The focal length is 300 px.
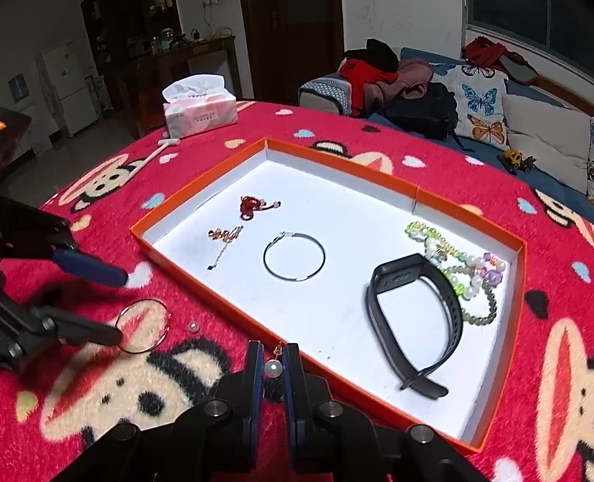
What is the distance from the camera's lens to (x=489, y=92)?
46.99 inches

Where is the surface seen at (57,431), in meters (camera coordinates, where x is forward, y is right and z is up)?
(0.124, -0.168, -0.131)

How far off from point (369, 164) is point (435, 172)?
0.086 meters

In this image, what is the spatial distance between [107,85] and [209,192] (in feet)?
15.217

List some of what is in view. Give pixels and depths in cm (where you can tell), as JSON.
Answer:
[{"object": "gold earring", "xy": [223, 234], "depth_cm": 26.1}, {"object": "red charm", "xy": [250, 206], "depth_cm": 28.4}, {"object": "black band", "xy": [396, 271]}, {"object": "orange tray", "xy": [221, 292]}, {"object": "pearl earring", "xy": [273, 367]}, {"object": "tissue box", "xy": [199, 112], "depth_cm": 43.8}]

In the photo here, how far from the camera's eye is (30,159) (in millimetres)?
2905

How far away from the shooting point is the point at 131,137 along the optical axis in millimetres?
2532

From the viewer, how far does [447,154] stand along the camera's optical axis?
1.251ft

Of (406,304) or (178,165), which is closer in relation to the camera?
(406,304)

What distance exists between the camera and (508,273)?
0.219 metres

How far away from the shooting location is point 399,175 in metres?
0.334

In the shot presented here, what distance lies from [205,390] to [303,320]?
80 millimetres

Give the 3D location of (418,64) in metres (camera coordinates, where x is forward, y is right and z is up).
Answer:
(1.278, 0.657, 0.946)

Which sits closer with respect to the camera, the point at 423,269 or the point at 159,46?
the point at 423,269

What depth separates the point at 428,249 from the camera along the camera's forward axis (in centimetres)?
23.7

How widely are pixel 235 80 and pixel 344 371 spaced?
2.752 metres

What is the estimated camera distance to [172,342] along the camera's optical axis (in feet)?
0.607

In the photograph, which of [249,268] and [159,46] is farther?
[159,46]
